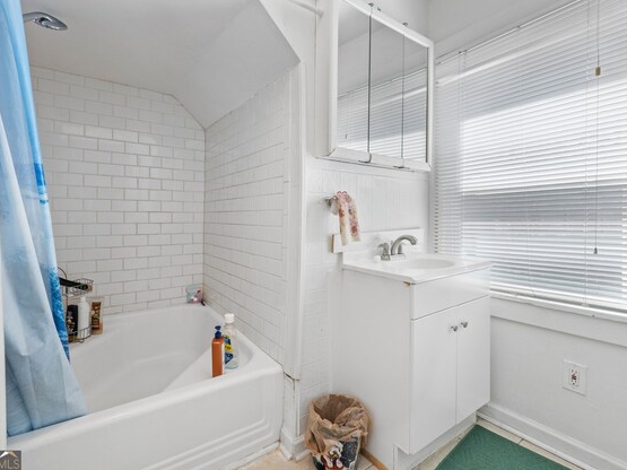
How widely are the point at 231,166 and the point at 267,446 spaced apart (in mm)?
1631

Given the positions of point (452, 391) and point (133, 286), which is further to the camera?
point (133, 286)

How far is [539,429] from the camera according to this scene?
1647 mm

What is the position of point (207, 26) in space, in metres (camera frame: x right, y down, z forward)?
(-0.53, -1.04, 1.58)

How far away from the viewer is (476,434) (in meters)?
1.73

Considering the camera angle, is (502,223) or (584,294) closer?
(584,294)

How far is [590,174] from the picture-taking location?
1.50 meters

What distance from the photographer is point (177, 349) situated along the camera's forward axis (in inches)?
92.5

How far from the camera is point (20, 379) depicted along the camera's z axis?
109 cm

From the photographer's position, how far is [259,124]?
1817 mm

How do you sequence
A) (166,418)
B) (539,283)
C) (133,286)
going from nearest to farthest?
(166,418)
(539,283)
(133,286)

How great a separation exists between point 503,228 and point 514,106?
26.1 inches

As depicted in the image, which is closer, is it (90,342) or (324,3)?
(324,3)

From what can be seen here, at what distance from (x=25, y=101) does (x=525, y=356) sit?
2.48 meters

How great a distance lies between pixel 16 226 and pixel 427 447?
193 centimetres

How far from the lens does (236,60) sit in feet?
5.69

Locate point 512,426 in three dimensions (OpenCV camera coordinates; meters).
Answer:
(1.08, 1.04, 1.75)

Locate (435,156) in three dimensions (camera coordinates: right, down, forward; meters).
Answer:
(0.81, -0.52, 2.14)

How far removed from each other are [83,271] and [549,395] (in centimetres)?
285

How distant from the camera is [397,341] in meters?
1.40

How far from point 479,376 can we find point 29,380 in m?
1.97

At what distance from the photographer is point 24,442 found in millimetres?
1086

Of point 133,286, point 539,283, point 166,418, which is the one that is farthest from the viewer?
point 133,286
